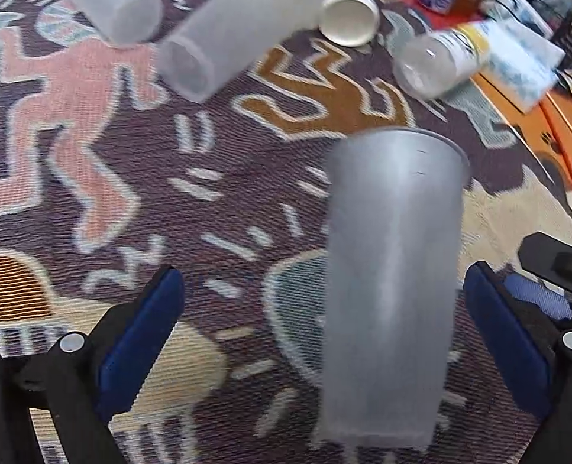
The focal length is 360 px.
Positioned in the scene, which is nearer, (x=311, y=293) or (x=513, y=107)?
(x=311, y=293)

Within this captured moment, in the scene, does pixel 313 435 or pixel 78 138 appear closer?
pixel 313 435

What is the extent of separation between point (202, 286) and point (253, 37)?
196mm

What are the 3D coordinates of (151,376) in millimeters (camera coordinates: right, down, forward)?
(-69, 76, 167)

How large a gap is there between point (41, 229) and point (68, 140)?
70 mm

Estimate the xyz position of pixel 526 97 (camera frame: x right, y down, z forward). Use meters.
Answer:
(0.305, -0.160, 0.366)

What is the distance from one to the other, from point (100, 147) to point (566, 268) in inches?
10.81

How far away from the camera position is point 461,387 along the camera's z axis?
0.197 metres

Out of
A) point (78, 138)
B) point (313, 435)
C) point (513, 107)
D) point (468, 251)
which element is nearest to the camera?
point (313, 435)

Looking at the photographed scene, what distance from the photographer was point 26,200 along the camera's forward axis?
0.188 meters

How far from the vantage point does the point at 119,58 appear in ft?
0.864

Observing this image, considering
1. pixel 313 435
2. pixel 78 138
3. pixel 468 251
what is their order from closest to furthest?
pixel 313 435
pixel 78 138
pixel 468 251

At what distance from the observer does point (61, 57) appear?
0.248 metres

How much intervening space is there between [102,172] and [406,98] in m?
0.278

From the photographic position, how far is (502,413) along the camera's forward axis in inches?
7.49

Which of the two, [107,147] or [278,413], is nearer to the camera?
[278,413]

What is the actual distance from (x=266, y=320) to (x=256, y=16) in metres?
0.226

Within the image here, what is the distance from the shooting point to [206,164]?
0.232 m

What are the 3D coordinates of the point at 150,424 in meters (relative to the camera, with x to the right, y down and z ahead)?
(-0.068, 0.098, 0.155)

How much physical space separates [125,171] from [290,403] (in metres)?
0.169

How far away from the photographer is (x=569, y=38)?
0.476 metres

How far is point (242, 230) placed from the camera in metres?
0.219

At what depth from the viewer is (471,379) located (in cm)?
20.0
